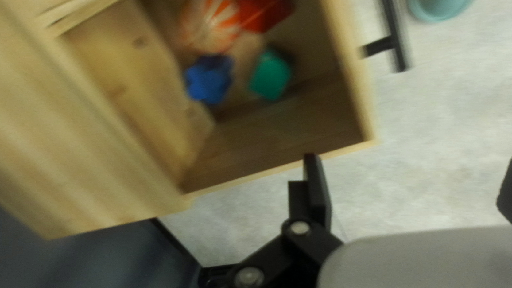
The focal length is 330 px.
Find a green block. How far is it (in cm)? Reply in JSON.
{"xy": [269, 75], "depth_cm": 32.5}
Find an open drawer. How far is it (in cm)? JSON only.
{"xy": [355, 77], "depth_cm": 20.2}
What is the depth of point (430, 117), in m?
0.37
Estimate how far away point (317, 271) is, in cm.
8.7
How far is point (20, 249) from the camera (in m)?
0.48
